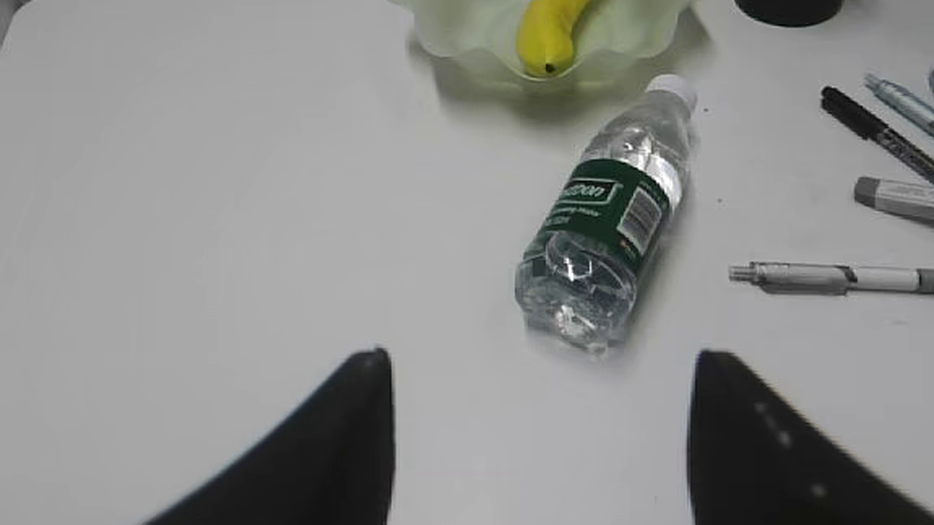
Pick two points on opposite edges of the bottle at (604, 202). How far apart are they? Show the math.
Actual size: about 5.4 cm
Edge pixels: (565, 185), (664, 228)
Size in pixels = sqrt((664 - 565)^2 + (228 - 185)^2) = 108 px
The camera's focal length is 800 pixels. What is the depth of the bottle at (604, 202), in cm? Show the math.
Distance from the camera = focal length * actual size / size in pixels = 800 * 5.4 / 108 = 40.0 cm
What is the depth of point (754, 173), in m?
0.475
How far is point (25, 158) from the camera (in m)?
0.524
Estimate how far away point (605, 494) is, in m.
0.350
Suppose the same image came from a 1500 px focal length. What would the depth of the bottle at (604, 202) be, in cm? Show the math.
Distance from the camera = focal length * actual size / size in pixels = 1500 * 5.4 / 108 = 75.0 cm
